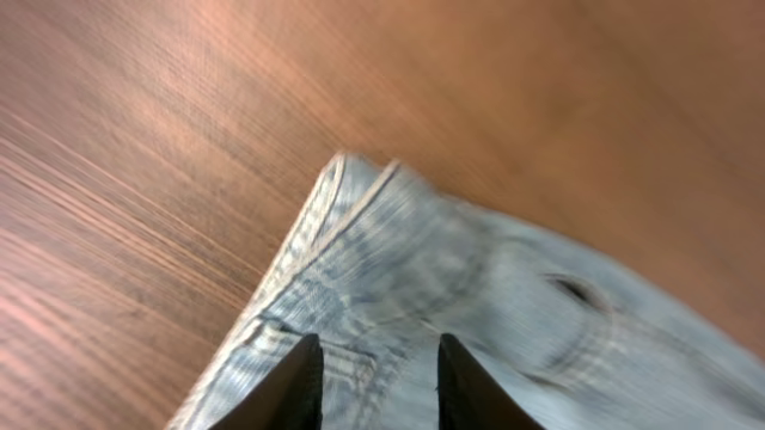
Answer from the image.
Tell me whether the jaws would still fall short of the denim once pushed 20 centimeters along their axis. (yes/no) No
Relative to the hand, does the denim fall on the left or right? Right
